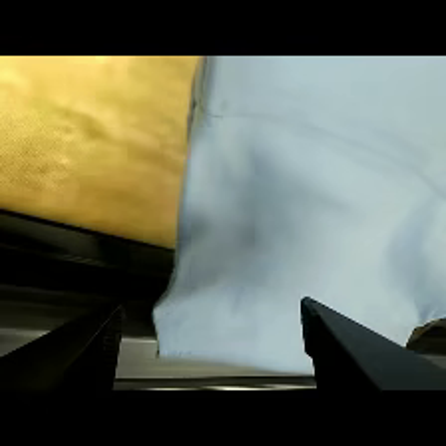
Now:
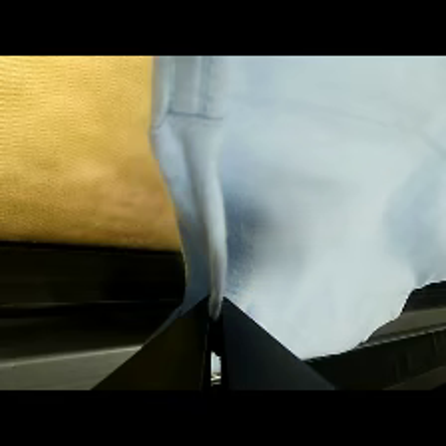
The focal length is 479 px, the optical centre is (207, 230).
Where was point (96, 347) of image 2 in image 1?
[140, 333]
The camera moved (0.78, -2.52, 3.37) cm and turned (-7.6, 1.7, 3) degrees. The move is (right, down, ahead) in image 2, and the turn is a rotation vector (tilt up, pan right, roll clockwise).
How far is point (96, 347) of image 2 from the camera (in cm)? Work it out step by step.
In image 1: (140, 333)
Lens distortion: small
With the camera's turn undone = (140, 333) rotated by (7.6, -1.7, -3) degrees = (131, 272)
Shift in y = 272 - 347 = -75 px
Pixels from centre = 272 - 230 = 42 px
Depth = (focal length * move down - pixels from centre * move ahead) / shift = (479 * (-2.52) - 42 * 3.37) / (-75) = (-1207.08 - 141.54) / (-75) = -1348.62 / (-75) = 18.0 cm
